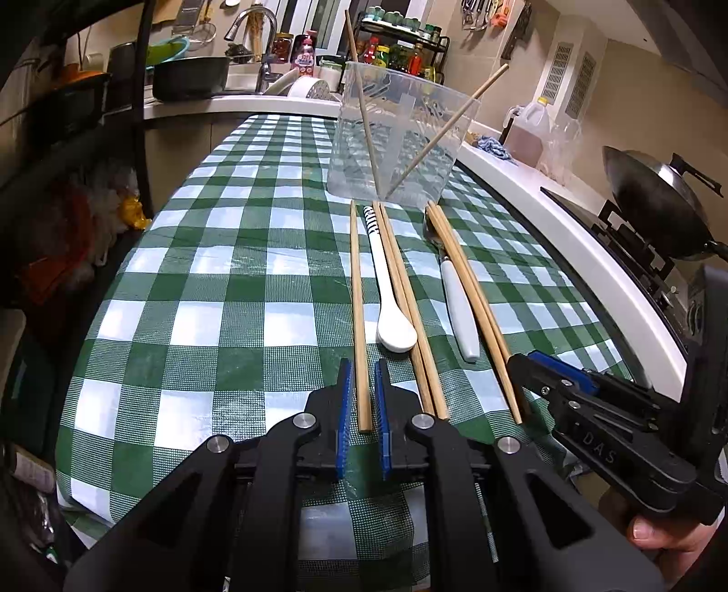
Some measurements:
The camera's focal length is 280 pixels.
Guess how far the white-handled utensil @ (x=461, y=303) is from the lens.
about 19.9cm
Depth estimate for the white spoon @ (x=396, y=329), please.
about 16.5cm
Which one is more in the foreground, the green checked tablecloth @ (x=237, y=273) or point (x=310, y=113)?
the green checked tablecloth @ (x=237, y=273)
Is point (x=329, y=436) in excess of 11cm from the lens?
nope
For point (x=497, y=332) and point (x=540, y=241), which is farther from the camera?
point (x=540, y=241)
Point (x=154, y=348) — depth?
about 12.4cm
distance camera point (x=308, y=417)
about 7.9cm
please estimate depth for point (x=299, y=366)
about 14.5cm
